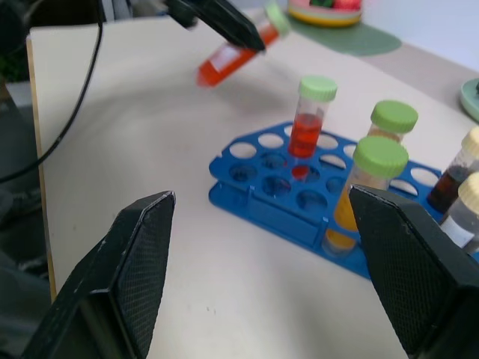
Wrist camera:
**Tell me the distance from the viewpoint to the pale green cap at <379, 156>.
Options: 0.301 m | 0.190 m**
0.190 m

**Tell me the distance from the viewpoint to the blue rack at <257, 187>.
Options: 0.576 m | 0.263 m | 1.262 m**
0.263 m

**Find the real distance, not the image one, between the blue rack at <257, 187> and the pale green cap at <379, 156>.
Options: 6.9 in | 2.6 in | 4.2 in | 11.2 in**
4.2 in

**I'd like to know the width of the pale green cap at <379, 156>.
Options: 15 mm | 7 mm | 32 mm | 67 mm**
32 mm

